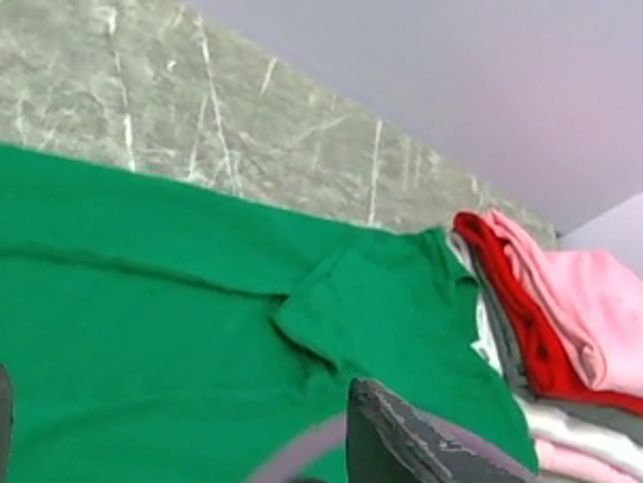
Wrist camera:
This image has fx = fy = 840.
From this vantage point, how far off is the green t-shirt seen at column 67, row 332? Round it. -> 50 cm
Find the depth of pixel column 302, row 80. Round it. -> 85 cm
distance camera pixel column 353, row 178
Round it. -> 83 cm
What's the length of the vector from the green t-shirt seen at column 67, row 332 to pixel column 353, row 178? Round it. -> 39 cm
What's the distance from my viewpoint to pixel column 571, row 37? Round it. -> 86 cm
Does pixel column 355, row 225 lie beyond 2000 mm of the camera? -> no
